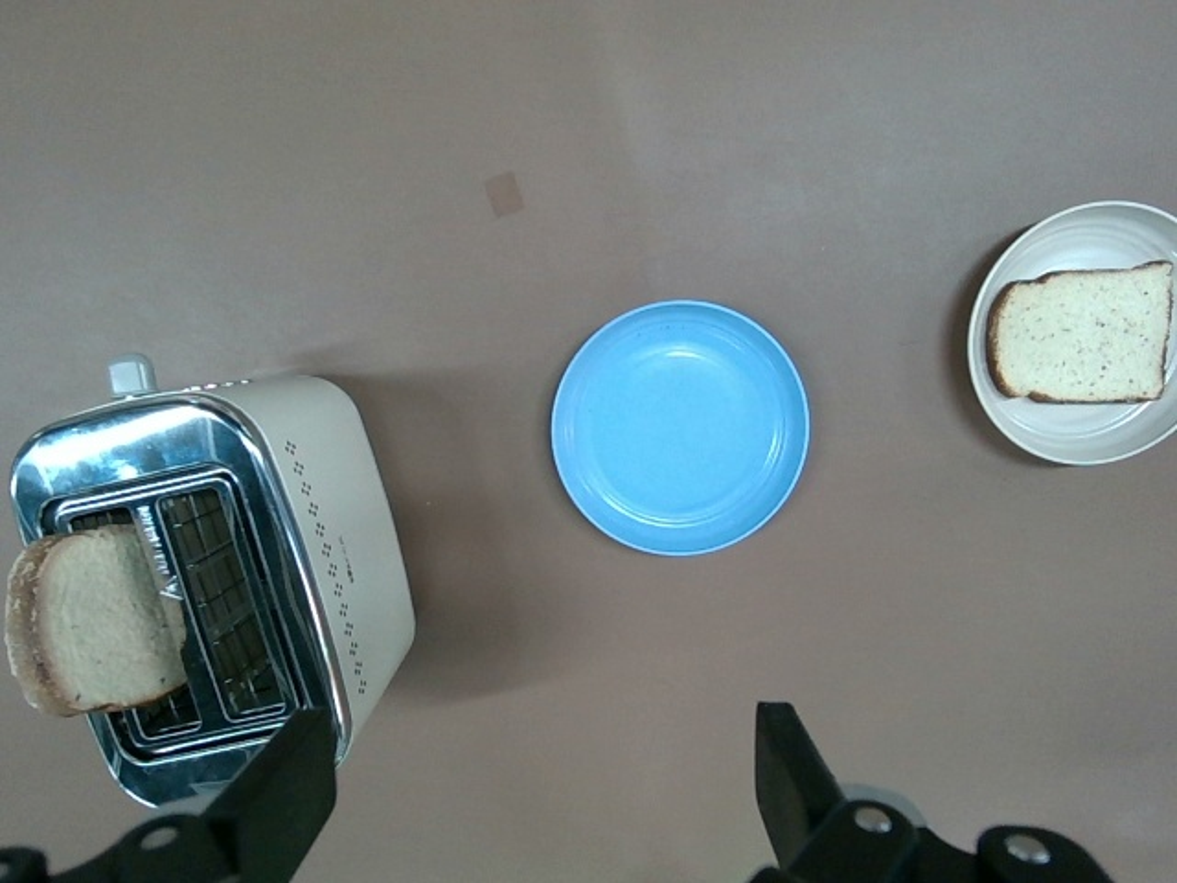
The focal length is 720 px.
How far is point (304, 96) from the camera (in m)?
0.53
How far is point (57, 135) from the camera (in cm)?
53.9
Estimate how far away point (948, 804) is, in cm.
62.9
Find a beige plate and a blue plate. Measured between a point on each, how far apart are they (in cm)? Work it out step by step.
Beige plate: at (1104, 435), depth: about 56.3 cm
Blue plate: at (681, 429), depth: about 56.5 cm
Difference in the image plane: about 33.7 cm
Depth difference = 56.5 - 56.3 = 0.2 cm
Straight-line distance = sqrt(difference in the image plane^2 + depth difference^2) = sqrt(33.7^2 + 0.2^2) = 33.7 cm
